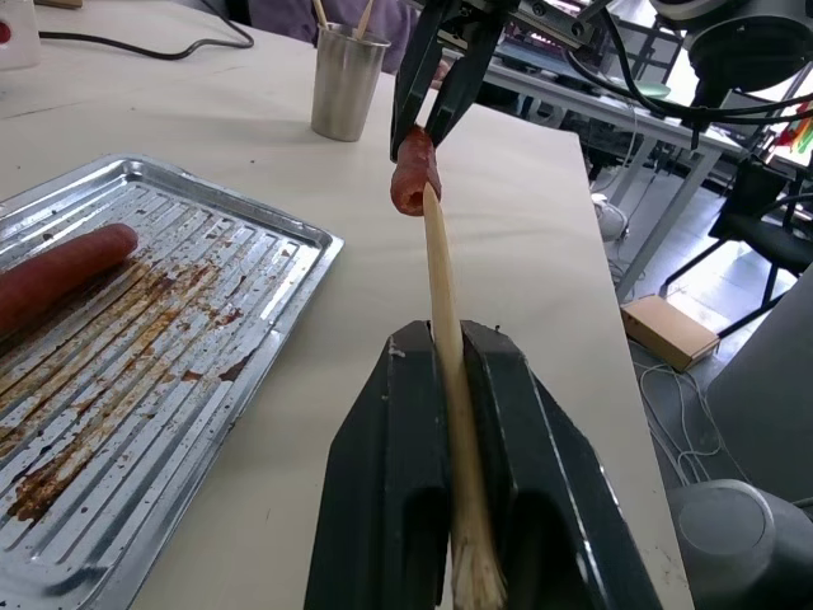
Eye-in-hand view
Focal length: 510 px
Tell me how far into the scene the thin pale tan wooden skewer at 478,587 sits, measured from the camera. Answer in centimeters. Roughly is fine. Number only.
6

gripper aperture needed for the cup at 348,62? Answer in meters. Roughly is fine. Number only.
0.05

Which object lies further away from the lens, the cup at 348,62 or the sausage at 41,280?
cup

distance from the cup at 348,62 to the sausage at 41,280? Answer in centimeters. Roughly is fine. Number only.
31

